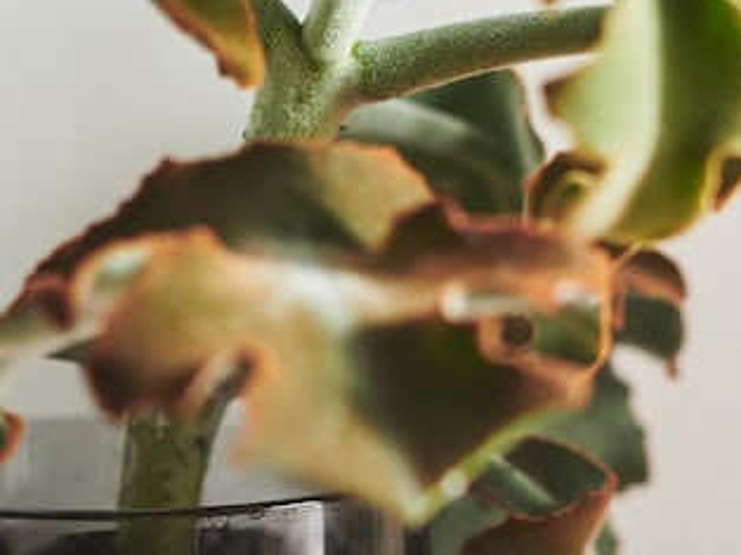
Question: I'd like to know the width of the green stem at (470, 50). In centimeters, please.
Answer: 1.0

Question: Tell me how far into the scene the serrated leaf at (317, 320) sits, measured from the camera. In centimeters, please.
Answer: 50.1

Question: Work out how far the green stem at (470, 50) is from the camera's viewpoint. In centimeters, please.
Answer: 60.8

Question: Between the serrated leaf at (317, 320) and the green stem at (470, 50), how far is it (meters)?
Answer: 0.127

